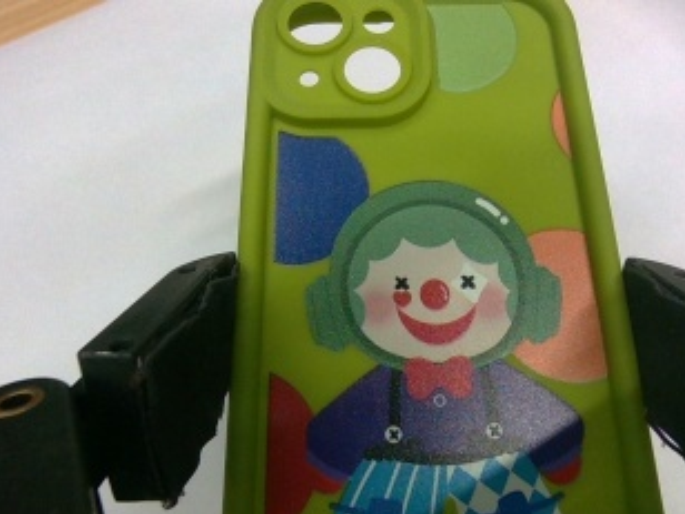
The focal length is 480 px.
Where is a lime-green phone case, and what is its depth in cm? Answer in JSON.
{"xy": [437, 414], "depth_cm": 7.9}
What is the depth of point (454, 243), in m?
0.087
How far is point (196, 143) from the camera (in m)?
0.215
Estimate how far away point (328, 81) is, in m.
0.096
